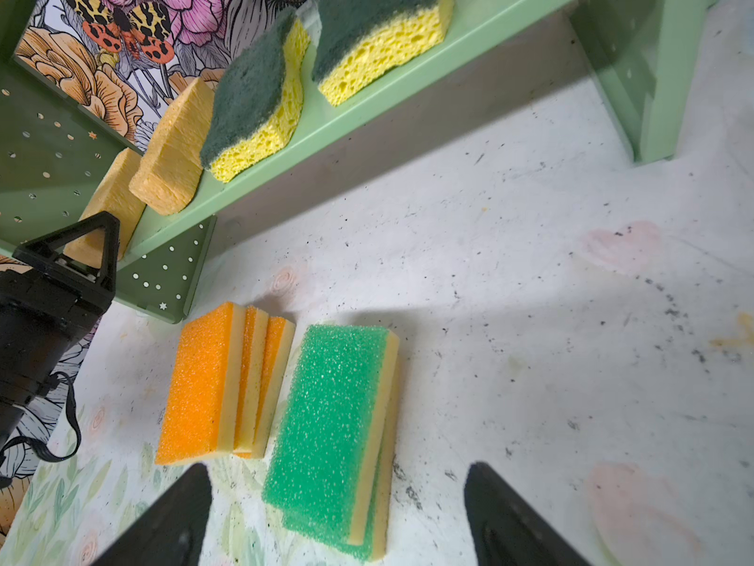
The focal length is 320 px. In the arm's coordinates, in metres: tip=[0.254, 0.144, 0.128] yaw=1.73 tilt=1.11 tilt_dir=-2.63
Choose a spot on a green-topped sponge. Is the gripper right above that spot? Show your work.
Green-topped sponge: at (319, 480)
Spot straight below the gripper: (458, 487)
Error right in the image ≈ -0.067 m
Error up in the image ≈ 0.005 m
Image right, in the arm's axes = (cos(yaw), sin(yaw)) = (cos(1.73), sin(1.73)) = (-0.159, 0.987)
Image up, in the arm's axes = (-sin(yaw), cos(yaw)) = (-0.987, -0.159)
Move = error right × image right + error up × image up = -0.067 × (-0.159, 0.987) + 0.005 × (-0.987, -0.159) = (0.006, -0.067) m
Goal = tip + move = (0.254, 0.144) + (0.006, -0.067) = (0.260, 0.077) m
Distance to move = √(0.006² + (-0.067)²) = 0.067 m
Lined up (within 0.02 m)? 0.067 ≥ 0.02, so no
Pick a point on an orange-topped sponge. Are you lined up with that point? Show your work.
Orange-topped sponge: at (200, 415)
Spot straight below the gripper: (458, 487)
Error right in the image ≈ -0.164 m
Error up in the image ≈ 0.047 m
Image right, in the arm's axes = (cos(yaw), sin(yaw)) = (cos(1.73), sin(1.73)) = (-0.159, 0.987)
Image up, in the arm's axes = (-sin(yaw), cos(yaw)) = (-0.987, -0.159)
Move = error right × image right + error up × image up = -0.164 × (-0.159, 0.987) + 0.047 × (-0.987, -0.159) = (-0.020, -0.169) m
Goal = tip + move = (0.254, 0.144) + (-0.020, -0.169) = (0.234, -0.025) m
Distance to move = √((-0.020)² + (-0.169)²) = 0.170 m
Lined up (within 0.02 m)? 0.170 ≥ 0.02, so no
